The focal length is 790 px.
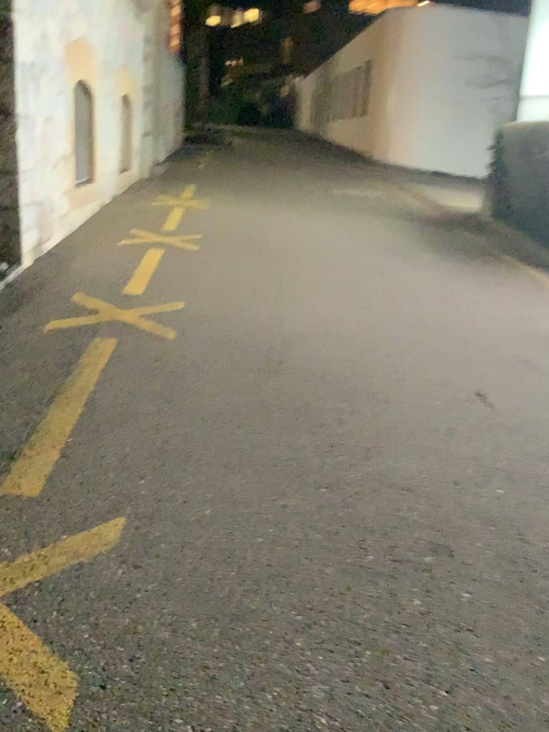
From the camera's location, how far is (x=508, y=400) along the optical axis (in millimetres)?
4338

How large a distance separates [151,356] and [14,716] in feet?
9.02

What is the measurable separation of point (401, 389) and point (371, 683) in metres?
2.40

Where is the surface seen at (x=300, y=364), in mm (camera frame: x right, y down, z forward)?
(151, -13, 4574)

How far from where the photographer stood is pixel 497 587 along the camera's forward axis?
258 cm

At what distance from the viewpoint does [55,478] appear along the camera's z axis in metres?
3.01

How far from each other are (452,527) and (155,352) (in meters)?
2.19

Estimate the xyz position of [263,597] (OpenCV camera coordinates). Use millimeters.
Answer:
(-34, 705, 2406)

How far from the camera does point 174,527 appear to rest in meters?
2.76

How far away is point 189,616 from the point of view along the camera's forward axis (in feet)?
7.52

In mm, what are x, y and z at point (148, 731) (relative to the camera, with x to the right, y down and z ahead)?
(-296, 857, 1857)

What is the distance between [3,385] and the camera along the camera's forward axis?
3869 millimetres

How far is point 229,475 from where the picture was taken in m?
3.18

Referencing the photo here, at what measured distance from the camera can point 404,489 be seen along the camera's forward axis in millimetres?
3198

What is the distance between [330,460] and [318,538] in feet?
2.17

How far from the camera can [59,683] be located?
1.97 m

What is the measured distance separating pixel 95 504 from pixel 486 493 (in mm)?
1557
